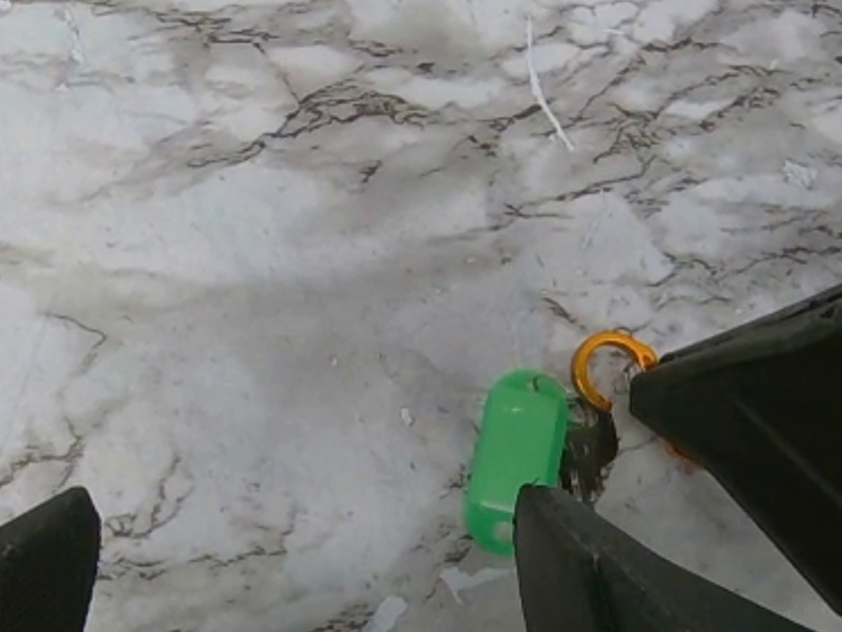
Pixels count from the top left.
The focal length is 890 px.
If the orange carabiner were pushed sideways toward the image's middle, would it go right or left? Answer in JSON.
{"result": "left"}
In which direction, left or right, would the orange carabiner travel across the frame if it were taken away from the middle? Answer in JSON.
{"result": "right"}
